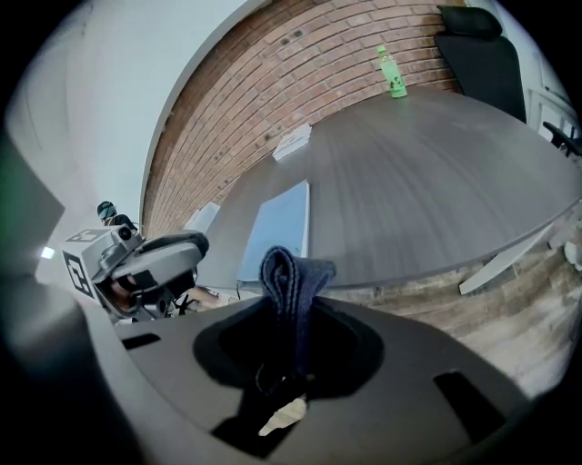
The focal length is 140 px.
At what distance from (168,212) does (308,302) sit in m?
2.196

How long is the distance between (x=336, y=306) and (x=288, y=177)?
38.0 centimetres

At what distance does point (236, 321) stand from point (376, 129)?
459 millimetres

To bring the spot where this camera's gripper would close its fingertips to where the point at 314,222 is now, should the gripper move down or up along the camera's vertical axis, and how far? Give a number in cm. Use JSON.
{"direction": "up", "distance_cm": 6.6}

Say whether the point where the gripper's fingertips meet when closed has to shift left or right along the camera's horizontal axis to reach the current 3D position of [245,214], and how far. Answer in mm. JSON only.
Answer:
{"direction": "left", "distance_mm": 136}

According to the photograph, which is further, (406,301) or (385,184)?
(406,301)

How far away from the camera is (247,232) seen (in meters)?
0.349

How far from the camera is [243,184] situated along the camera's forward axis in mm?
697

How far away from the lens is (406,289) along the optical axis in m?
0.581

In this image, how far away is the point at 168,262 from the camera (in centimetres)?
9.9

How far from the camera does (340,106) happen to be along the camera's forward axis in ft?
1.726

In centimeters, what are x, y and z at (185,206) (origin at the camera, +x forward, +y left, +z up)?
(134.3, 119.2, 26.5)

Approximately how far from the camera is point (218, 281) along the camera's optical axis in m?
0.302

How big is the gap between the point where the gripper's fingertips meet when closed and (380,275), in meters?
0.105

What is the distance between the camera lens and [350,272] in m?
0.146

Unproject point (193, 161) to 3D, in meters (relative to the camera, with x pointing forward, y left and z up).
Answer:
(0.885, 0.754, 0.540)

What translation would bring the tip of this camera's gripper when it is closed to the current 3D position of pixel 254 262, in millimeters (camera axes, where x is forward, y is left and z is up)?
(144, 59, -10)

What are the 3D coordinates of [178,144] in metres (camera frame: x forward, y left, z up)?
(0.770, 0.834, 0.643)

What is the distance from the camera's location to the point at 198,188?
1104 millimetres

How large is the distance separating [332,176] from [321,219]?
11.3 centimetres

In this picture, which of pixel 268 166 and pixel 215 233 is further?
pixel 268 166

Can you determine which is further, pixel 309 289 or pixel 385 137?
pixel 385 137

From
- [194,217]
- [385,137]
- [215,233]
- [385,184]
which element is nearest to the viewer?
[385,184]

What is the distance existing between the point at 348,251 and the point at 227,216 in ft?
1.660

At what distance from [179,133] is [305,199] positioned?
1112 millimetres

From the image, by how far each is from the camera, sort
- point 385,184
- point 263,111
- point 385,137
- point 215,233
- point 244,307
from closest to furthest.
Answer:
point 244,307
point 385,184
point 385,137
point 215,233
point 263,111

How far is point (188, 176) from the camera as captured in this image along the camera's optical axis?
1008 millimetres
